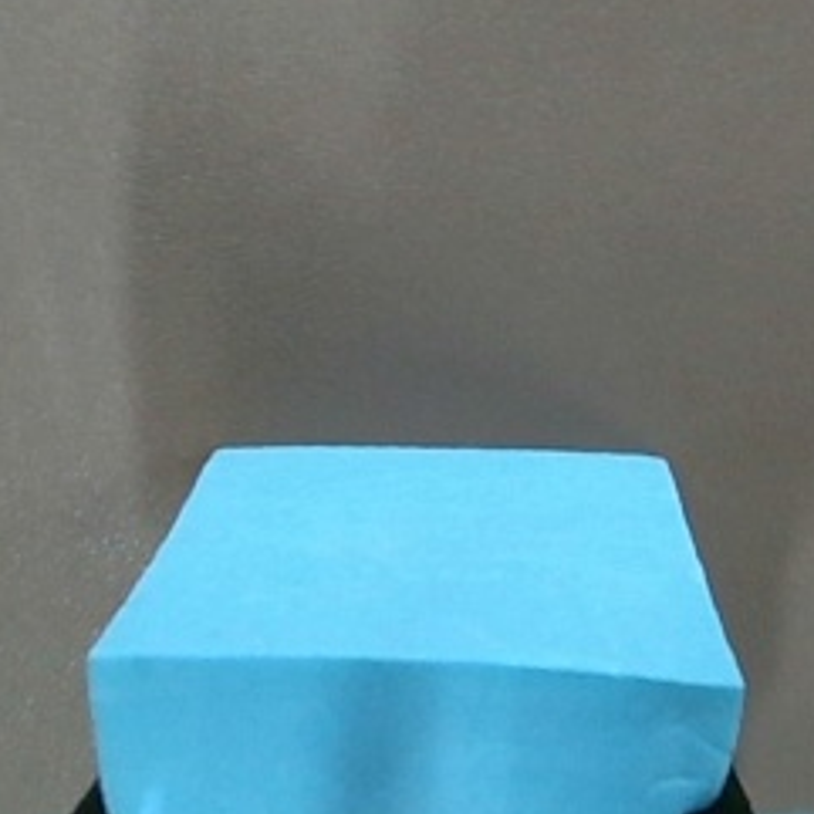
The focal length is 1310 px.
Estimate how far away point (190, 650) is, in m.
0.117
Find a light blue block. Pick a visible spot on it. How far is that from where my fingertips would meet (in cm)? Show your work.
Where the fingertips would meet: pixel (429, 741), depth ≈ 16.4 cm
Light blue block: pixel (413, 697), depth ≈ 11.8 cm
Forward = object depth − fingertip depth = 11.8 − 16.4 = -4.6 cm
Right of the fingertips ≈ 0.2 cm
Down from the fingertips ≈ -2.1 cm
Straight-line distance = √(forward² + right² + down²) = √((-4.6)² + 0.2² + (-2.1)²) = 5.1 cm
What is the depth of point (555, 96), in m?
0.166
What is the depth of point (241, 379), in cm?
17.3
